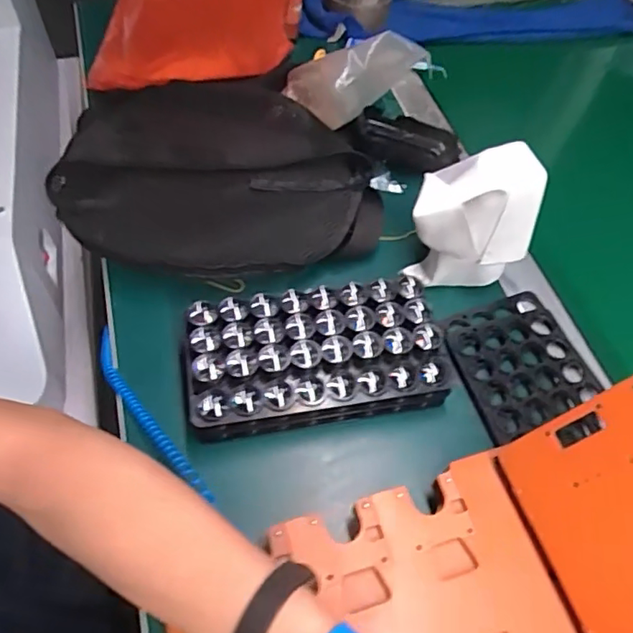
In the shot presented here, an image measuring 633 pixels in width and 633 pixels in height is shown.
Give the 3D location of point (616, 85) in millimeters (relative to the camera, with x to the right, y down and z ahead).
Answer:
(432, -334, 808)

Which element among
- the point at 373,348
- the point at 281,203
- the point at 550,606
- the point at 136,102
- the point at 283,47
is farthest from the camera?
the point at 283,47

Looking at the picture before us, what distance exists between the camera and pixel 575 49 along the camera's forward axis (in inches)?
30.32

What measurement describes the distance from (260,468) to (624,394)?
248 millimetres

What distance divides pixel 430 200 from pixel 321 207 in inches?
4.46

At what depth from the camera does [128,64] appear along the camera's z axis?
1.784ft

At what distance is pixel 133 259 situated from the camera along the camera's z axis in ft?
1.52

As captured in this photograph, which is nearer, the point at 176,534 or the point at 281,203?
the point at 176,534

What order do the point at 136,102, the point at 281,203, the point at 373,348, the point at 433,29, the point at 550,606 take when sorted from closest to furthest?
the point at 550,606 → the point at 373,348 → the point at 281,203 → the point at 136,102 → the point at 433,29

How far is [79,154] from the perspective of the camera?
52.8 centimetres

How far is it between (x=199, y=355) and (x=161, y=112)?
302 mm

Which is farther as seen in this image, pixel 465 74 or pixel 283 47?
pixel 465 74

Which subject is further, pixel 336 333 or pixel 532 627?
pixel 336 333

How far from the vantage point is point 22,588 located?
1.729ft

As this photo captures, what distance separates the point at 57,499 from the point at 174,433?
0.11 m

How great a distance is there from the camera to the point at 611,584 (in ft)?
1.05

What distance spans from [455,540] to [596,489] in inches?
3.62

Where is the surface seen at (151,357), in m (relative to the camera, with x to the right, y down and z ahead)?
(-0.132, 0.033, 0.446)

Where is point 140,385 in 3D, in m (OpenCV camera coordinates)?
(-0.138, 0.054, 0.437)

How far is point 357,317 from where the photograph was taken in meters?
0.43

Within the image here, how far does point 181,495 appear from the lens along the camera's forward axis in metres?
0.32

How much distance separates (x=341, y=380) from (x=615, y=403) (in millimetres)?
180

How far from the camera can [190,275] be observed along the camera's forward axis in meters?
0.47
